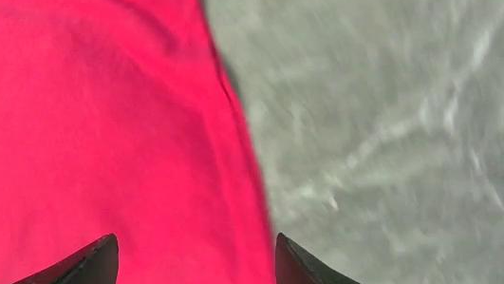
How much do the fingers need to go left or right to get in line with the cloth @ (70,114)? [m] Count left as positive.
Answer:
0.103
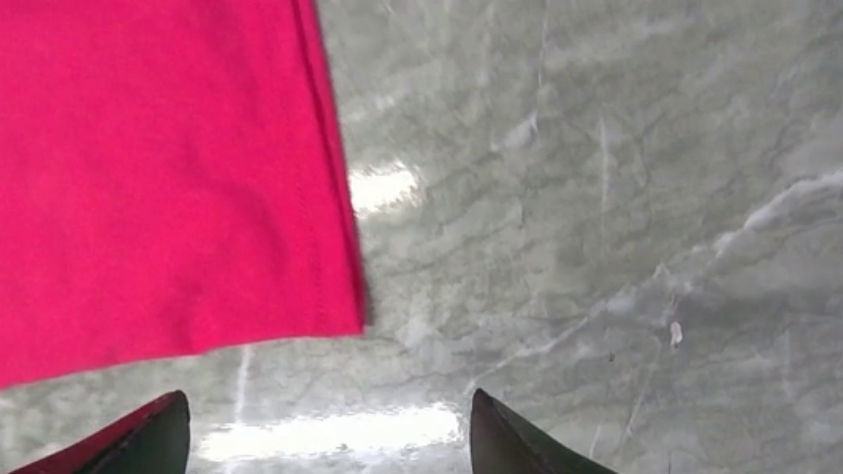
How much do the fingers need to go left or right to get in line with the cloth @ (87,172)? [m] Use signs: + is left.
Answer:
0.107
